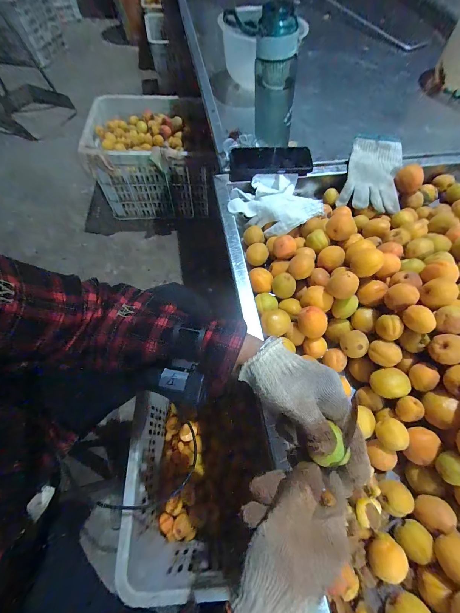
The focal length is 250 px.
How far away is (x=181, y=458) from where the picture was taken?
615mm

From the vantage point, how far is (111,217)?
1.166 m

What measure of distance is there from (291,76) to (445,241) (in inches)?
16.47

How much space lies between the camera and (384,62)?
87.2 centimetres

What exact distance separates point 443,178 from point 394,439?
1.959 ft

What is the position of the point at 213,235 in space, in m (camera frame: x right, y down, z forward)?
(-0.070, -0.305, 1.139)

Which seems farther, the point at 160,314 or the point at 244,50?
the point at 244,50

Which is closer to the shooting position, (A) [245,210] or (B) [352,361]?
(B) [352,361]

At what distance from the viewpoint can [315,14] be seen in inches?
35.87

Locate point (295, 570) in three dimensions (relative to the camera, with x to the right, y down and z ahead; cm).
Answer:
(4.6, 18.6, 16.3)

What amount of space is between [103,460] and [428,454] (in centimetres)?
75.6

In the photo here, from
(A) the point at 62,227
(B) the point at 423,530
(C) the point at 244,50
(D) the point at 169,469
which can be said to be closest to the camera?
(B) the point at 423,530

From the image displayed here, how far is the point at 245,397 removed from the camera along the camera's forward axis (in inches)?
26.63

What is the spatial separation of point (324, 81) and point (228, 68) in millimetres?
302

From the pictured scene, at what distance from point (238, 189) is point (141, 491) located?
0.624 m

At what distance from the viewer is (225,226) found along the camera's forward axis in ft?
1.596

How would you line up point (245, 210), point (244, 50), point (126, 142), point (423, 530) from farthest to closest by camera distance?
point (126, 142) > point (244, 50) > point (245, 210) > point (423, 530)

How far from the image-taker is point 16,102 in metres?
1.631

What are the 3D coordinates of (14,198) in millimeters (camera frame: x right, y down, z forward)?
(-1168, -573, 1432)

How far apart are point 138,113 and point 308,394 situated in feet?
4.486

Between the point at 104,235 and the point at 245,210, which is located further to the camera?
the point at 104,235

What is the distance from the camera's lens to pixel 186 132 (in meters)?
1.012

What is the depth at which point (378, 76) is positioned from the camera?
0.833 metres
